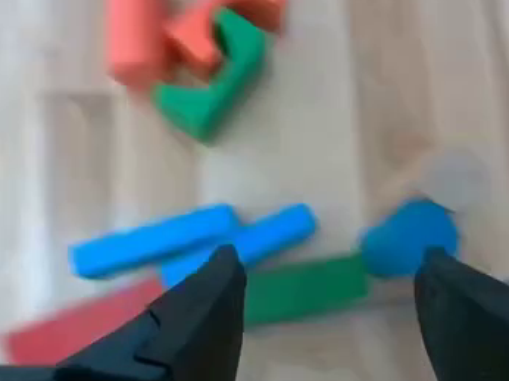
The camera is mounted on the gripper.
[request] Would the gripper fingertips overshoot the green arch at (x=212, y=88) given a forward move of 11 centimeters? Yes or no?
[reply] no
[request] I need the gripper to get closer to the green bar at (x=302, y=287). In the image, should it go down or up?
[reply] down
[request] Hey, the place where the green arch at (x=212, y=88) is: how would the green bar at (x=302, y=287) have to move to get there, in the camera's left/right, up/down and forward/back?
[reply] left: 4.4 centimeters; up: 9.7 centimeters; forward: 0.2 centimeters
